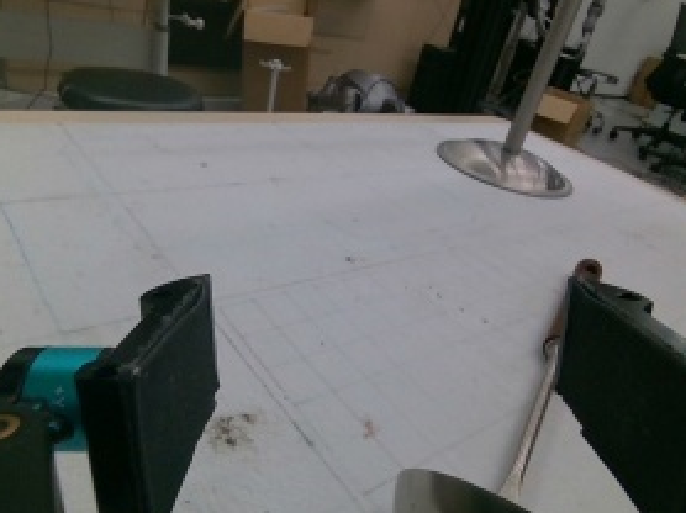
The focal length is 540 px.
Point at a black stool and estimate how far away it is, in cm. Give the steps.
Pixel: (102, 90)
Endpoints: (57, 88), (193, 88)
Size in pixels = 193 - 57 = 136 px
Real size ≈ 30.4 cm
Depth = focal length × real size / size in pixels = 540 × 30.4 / 136 = 120.7 cm
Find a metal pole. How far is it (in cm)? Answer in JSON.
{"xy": [558, 28], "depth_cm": 50.4}
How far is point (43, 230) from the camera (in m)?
0.291
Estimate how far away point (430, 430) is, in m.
0.227
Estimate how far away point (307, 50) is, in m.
2.207
